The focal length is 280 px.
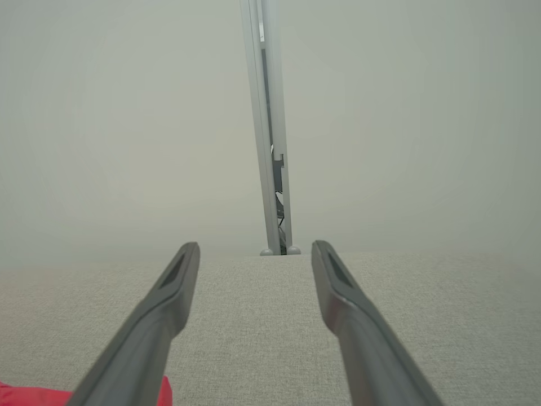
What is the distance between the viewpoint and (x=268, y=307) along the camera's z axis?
32.8 cm

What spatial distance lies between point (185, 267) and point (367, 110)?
0.67 m

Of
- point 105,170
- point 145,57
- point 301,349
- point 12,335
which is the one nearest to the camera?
point 301,349

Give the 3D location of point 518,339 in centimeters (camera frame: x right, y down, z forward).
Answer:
(23.9, 13.1, 26.5)

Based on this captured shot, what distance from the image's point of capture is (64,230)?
2.563 ft

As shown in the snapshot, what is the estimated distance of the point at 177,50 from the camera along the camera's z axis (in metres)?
0.65

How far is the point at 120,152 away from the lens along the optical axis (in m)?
0.71

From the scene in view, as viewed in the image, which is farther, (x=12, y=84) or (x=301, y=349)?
(x=12, y=84)

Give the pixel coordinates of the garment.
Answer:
[3, 395]

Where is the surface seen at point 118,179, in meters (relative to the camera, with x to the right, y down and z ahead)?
(-0.411, -0.065, 0.733)

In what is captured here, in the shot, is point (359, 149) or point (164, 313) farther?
point (359, 149)

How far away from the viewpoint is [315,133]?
2.259 ft

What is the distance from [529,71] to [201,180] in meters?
0.76

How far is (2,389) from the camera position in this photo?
197 millimetres

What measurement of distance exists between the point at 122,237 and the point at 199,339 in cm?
61.5

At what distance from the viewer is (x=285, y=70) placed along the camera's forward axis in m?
0.66

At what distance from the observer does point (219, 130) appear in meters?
0.69

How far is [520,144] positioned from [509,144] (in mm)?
24
